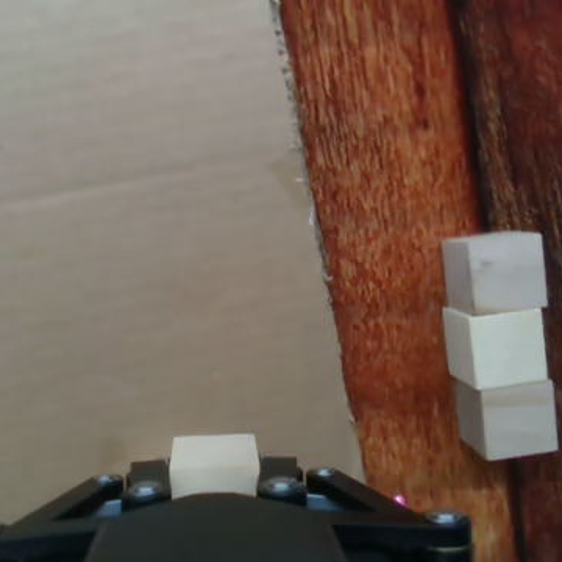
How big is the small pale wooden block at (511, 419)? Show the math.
True size ~ 3.9 cm
Edge pixels: (458, 419), (554, 419)
Apparent size = 554 - 458 = 96 px
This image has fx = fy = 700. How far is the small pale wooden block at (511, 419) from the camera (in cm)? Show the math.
Depth = focal length * true size / apparent size = 700 * 3.9 / 96 = 28.4 cm
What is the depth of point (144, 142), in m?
0.292
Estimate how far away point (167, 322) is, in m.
0.299
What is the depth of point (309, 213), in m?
0.301
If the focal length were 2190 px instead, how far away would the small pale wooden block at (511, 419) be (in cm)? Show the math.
Depth = focal length * true size / apparent size = 2190 * 3.9 / 96 = 89.0 cm
